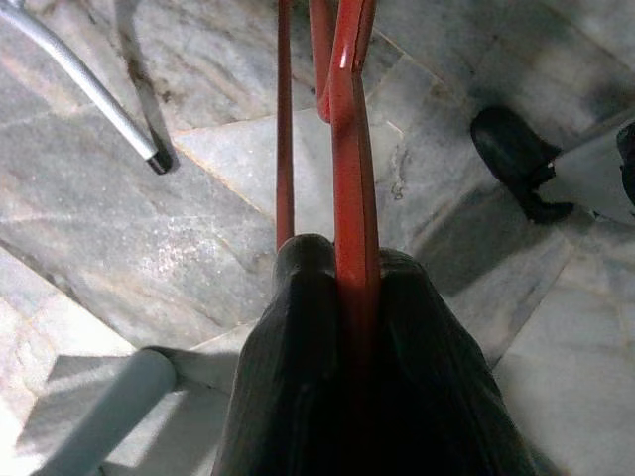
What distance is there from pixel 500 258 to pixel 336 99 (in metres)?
0.600

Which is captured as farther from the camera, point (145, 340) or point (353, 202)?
point (145, 340)

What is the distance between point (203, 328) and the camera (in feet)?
2.132

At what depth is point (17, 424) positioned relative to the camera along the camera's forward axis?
694 mm

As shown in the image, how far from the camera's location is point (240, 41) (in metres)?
0.576

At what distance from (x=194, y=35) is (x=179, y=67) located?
52mm

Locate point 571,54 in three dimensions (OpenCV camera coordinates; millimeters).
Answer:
(353, -261, 565)

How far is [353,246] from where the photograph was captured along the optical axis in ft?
0.229

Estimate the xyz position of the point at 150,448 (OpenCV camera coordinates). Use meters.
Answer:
(-0.293, 0.361, 0.687)

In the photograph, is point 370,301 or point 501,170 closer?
point 370,301

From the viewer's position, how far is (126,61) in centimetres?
58.6

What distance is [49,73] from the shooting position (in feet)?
1.943

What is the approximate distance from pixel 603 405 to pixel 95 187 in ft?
2.881

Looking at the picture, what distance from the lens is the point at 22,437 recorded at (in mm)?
696

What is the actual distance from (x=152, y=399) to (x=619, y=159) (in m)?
0.646

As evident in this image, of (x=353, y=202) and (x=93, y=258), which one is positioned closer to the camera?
(x=353, y=202)

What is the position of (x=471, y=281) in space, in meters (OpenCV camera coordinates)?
(0.233, 0.066, 0.623)

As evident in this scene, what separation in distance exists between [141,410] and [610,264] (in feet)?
2.389

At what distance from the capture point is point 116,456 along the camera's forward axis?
69.1cm

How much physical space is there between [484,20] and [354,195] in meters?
0.614

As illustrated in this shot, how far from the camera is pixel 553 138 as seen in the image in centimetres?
58.5
